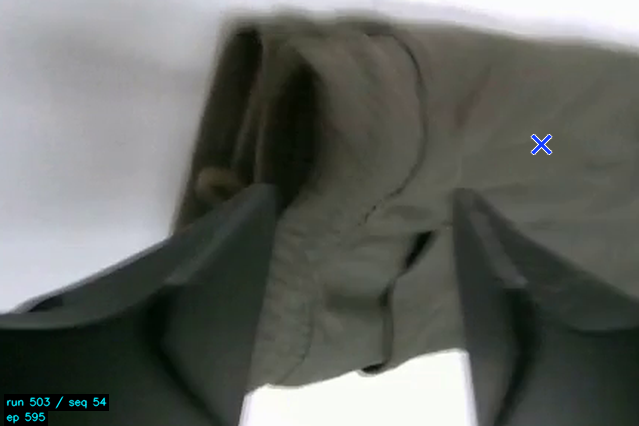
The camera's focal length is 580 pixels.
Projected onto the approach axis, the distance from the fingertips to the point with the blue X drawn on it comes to 10.5 cm.
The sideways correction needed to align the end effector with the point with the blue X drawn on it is 8.7 cm to the right.
